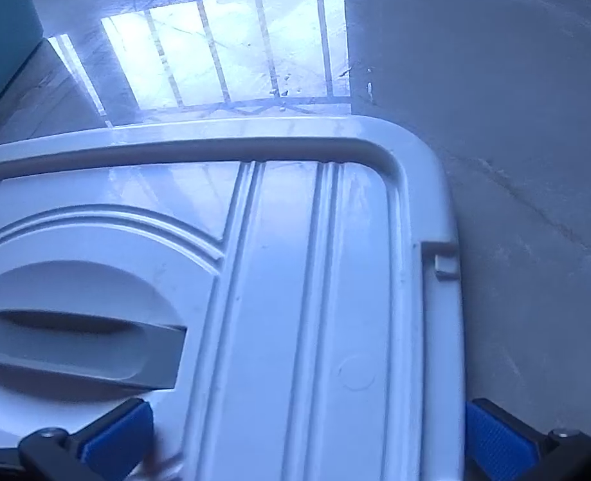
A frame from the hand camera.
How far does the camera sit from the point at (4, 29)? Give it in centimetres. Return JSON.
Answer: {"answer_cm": 30.0}
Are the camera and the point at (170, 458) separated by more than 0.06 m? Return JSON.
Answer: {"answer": true}
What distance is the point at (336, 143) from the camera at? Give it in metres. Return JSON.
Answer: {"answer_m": 0.190}
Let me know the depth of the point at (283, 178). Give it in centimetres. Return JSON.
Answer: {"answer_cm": 18.9}
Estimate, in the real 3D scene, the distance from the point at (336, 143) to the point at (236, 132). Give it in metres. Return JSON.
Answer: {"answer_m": 0.042}
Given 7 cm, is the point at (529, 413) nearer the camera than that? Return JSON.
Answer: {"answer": false}
